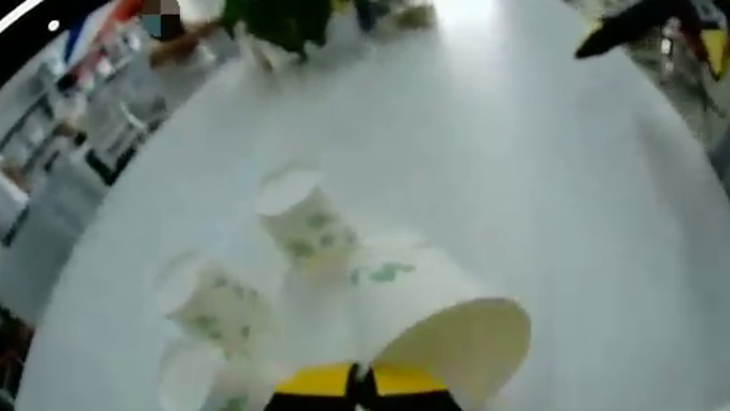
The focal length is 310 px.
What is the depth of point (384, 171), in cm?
31.3
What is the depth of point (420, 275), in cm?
11.8
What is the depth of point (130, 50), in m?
2.55
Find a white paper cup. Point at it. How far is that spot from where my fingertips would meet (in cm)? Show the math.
Where the fingertips would meet: at (346, 349), depth ≈ 12.4 cm
White paper cup: at (299, 214), depth ≈ 19.9 cm
Forward = object depth - fingertip depth = 19.9 - 12.4 = 7.5 cm
Right of the fingertips ≈ -3.2 cm
Down from the fingertips ≈ -6.0 cm
Straight-line distance = √(forward² + right² + down²) = √(7.5² + (-3.2)² + (-6.0)²) = 10.1 cm
